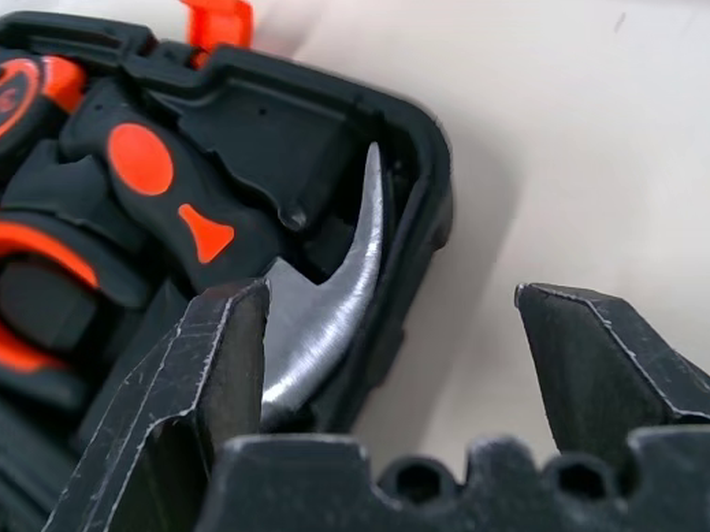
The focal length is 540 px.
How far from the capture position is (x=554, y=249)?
0.502 feet

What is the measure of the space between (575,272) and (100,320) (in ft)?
0.477

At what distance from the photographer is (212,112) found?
188 mm

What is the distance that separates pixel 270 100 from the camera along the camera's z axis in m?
0.180

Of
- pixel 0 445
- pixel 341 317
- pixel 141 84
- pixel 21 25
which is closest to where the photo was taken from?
pixel 341 317

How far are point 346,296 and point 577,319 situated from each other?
7.2cm

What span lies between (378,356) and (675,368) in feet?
0.263

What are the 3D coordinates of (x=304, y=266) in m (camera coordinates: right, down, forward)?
(-0.015, 0.000, 0.158)

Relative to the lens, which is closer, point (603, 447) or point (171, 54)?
point (603, 447)

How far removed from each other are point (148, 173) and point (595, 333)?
0.495ft

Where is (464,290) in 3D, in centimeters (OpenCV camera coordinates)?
(3.2, 0.7, 15.7)

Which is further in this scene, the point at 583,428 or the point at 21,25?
the point at 21,25

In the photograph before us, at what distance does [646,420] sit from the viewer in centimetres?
6.4

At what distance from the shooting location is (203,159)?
18.1 cm

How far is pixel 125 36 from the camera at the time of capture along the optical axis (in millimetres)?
216

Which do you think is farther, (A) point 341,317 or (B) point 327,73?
(B) point 327,73

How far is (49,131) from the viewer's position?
21.1 centimetres

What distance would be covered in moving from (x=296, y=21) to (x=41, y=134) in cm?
10.9

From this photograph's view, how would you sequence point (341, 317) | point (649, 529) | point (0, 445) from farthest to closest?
1. point (0, 445)
2. point (341, 317)
3. point (649, 529)

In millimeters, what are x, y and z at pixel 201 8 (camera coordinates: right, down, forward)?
(-57, -96, 204)

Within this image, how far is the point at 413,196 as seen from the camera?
14.6cm

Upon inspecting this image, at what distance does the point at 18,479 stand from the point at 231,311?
0.415 feet

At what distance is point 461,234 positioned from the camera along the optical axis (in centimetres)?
16.4
